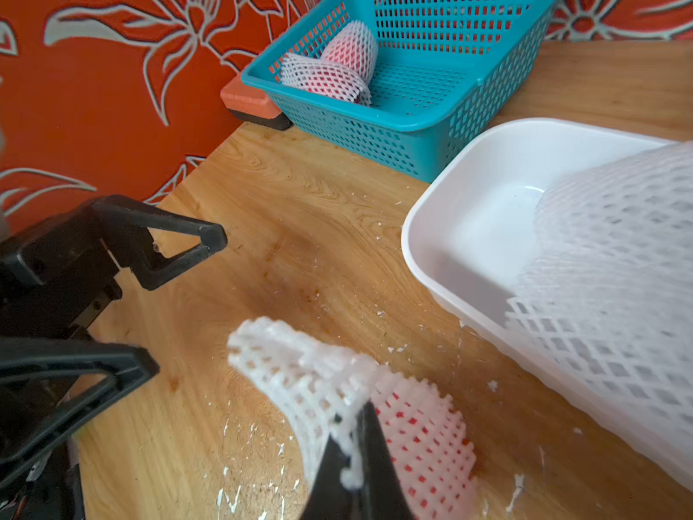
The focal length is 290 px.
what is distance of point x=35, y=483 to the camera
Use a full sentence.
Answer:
The range from the camera to point x=35, y=483 is 32 centimetres.
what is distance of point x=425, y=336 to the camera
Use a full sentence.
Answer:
The range from the camera to point x=425, y=336 is 24 centimetres.
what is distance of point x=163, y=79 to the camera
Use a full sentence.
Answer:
The range from the camera to point x=163, y=79 is 52 centimetres.
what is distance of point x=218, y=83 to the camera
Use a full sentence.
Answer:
The range from the camera to point x=218, y=83 is 58 centimetres.
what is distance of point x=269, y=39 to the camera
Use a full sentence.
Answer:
The range from the camera to point x=269, y=39 is 61 centimetres.
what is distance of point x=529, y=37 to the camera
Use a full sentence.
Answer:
The range from the camera to point x=529, y=37 is 26 centimetres.
